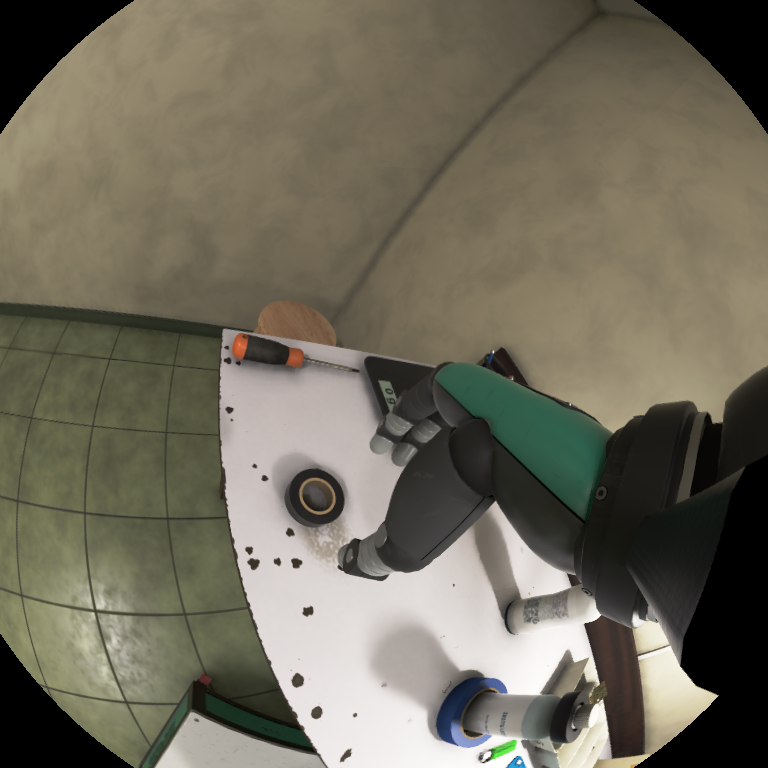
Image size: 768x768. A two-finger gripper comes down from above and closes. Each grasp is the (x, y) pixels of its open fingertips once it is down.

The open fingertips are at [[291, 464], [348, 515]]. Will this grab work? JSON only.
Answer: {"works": true}

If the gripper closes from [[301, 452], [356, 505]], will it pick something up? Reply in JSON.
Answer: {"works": false, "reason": "slips"}

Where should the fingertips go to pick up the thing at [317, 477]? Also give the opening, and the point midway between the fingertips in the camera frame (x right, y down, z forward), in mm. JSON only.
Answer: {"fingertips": [[289, 469], [337, 529]], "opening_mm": 83, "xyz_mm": [-77, 125, 273]}

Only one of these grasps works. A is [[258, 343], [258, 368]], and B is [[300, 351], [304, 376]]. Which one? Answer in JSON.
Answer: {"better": "A", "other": "off_balance"}

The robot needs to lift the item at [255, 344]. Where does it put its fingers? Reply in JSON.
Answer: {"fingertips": [[246, 376], [280, 341]]}

